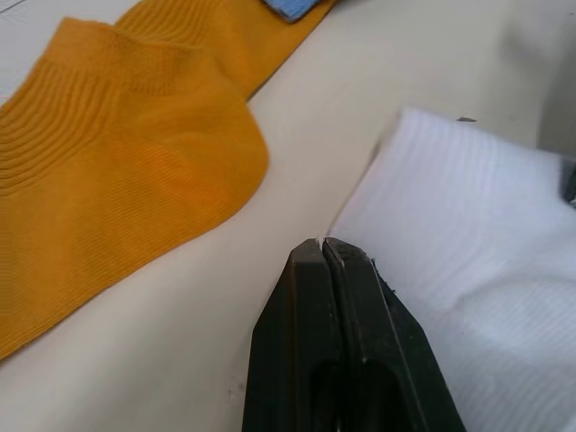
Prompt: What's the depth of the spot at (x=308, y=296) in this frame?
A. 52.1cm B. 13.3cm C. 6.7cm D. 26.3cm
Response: C. 6.7cm

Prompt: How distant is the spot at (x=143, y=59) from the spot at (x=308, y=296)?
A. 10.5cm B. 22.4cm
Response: A. 10.5cm

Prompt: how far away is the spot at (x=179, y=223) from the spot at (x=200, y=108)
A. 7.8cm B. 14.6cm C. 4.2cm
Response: C. 4.2cm

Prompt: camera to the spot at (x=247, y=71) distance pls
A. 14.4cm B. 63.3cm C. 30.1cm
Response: A. 14.4cm

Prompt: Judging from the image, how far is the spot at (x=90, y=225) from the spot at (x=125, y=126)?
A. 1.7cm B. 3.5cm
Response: B. 3.5cm

